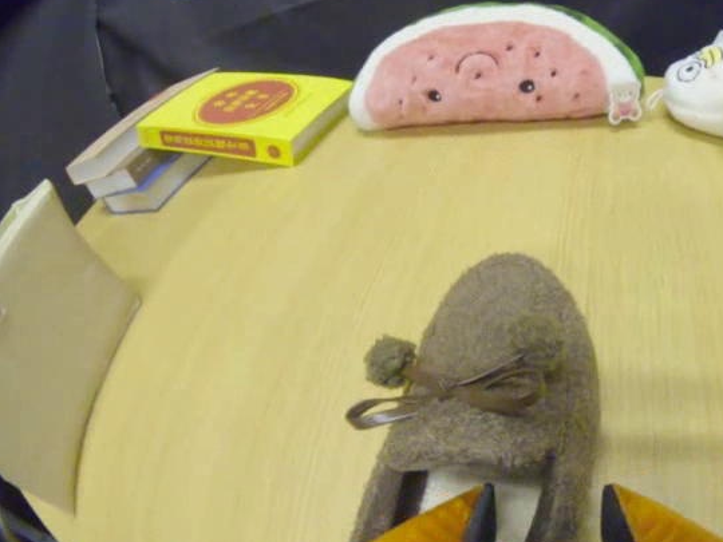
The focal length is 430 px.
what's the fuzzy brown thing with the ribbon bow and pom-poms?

it's a fuzzy brown slipper.

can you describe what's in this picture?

a light wooden table holds a brown slipper, a stack of books, a watermelon plush, part of a white plush and a beige object on the left, with orange gripper fingers at the bottom edge.

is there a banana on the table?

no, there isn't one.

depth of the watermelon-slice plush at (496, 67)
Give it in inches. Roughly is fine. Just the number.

14

